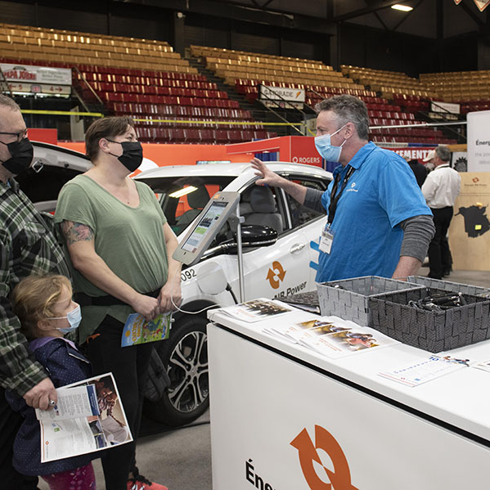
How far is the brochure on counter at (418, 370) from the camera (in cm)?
124.8
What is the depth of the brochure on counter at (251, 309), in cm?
185.1
